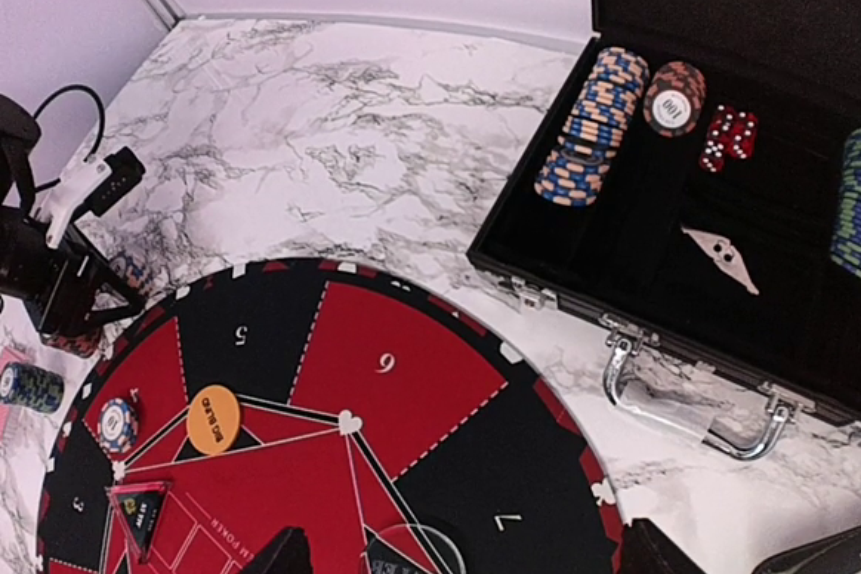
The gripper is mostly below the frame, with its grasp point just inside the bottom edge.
Q: Say the move that gets the fingers lined up with the black case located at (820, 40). [centimeters] A rough figure will do.
A: right: 23 and up: 13
Q: Do we move right or left to line up with the orange disc?
A: left
Q: How far must I push the gripper forward so the fingertips line up with the orange disc in centimeters? A rough figure will do. Leave out the unit.
A: 19
Q: How far ahead, along the approach direction, is the black case from the gripper fingers in centimeters? A rough figure will do. Leave out the unit.
A: 23
